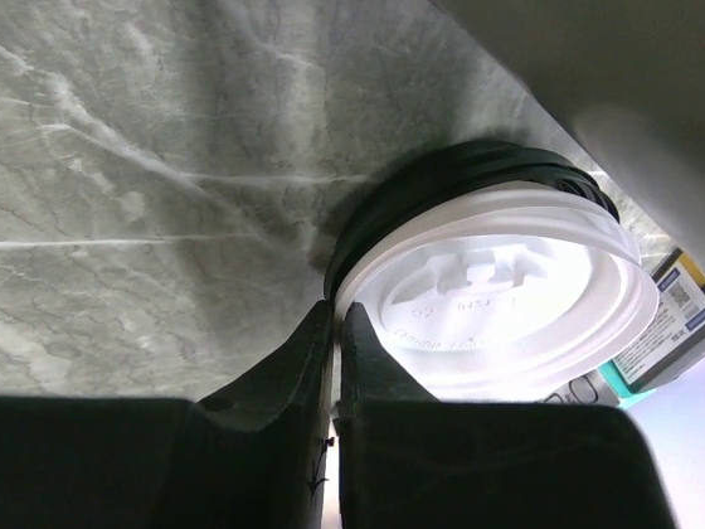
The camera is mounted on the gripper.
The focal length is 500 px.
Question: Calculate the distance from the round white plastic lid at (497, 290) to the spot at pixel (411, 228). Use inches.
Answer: approximately 2.0 inches

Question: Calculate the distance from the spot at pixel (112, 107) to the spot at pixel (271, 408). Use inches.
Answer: approximately 2.5 inches

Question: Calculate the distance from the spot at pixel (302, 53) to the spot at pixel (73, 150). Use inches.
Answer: approximately 1.9 inches

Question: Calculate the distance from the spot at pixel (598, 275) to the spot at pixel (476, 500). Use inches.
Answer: approximately 6.0 inches

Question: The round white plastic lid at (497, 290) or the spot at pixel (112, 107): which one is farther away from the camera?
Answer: the round white plastic lid at (497, 290)

